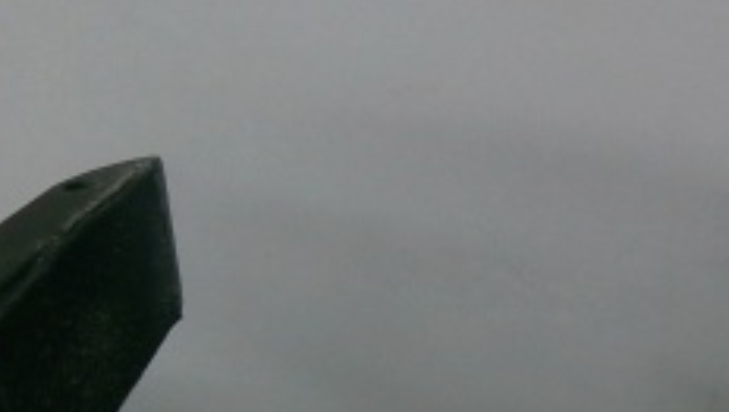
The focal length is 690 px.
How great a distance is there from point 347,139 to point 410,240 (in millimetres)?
30

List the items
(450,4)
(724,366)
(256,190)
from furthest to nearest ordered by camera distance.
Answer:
1. (450,4)
2. (256,190)
3. (724,366)

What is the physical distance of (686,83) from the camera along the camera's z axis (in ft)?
0.500

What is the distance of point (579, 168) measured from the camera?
142 millimetres

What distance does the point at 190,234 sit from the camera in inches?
5.71

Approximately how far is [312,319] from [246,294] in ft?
0.046

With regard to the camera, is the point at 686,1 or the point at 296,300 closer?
the point at 296,300

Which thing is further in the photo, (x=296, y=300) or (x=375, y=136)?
(x=375, y=136)

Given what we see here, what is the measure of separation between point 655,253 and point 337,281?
0.204ft

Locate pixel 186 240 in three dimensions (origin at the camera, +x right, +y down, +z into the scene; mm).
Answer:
(-35, 7, 144)

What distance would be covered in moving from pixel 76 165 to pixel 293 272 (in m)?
0.057

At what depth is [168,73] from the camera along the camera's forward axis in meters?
0.172

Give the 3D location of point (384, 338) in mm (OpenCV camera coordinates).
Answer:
(4, 24, 127)

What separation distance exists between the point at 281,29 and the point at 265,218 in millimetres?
57

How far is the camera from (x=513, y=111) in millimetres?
153

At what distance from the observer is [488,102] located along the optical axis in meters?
0.155

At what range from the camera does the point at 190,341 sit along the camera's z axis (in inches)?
5.17

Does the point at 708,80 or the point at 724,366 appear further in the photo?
the point at 708,80

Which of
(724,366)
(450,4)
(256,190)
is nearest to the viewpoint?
(724,366)

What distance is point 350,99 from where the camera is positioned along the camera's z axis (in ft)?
0.526

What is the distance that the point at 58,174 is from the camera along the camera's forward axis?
15.7 centimetres

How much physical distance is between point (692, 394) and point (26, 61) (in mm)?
168

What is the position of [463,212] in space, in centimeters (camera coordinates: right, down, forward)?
(2.0, 0.1, 13.9)
